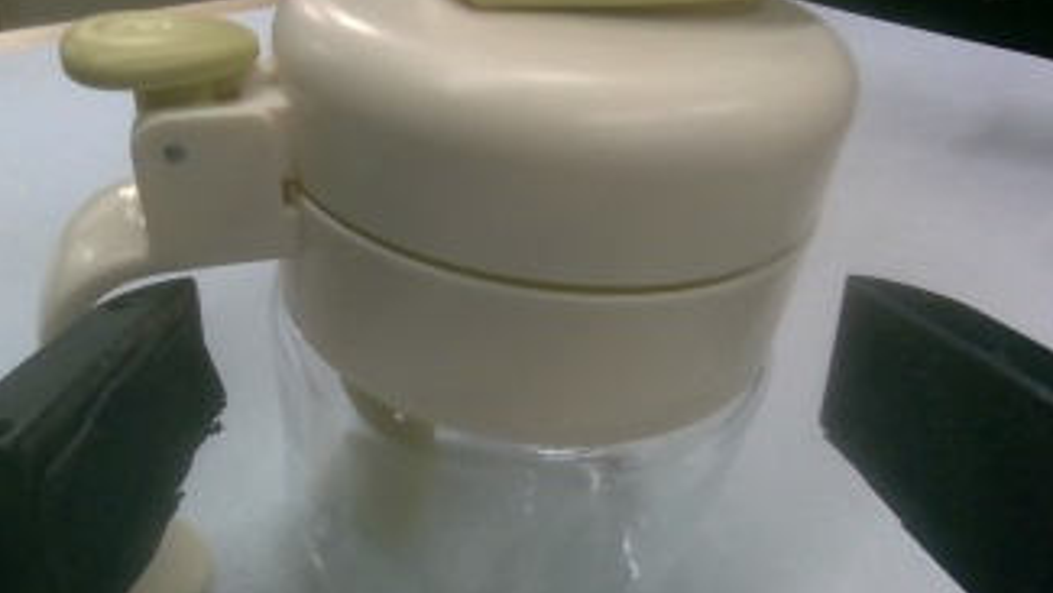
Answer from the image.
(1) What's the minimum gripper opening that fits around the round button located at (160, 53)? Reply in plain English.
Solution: It measures about 1.1 cm.
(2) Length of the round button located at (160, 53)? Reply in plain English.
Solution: around 2.0 cm
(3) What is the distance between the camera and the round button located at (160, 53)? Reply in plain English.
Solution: Looks like 7.7 cm.
